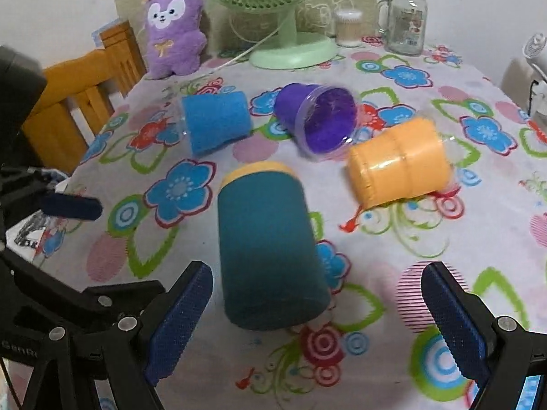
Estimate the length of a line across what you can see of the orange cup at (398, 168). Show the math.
Real span ≈ 5.7 cm
Edges: (385, 130), (409, 197)
Span in pixels = √((409 - 385)² + (197 - 130)²) = 71 px
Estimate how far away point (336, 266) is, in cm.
20.5
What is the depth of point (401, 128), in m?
0.215
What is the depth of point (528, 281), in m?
0.175
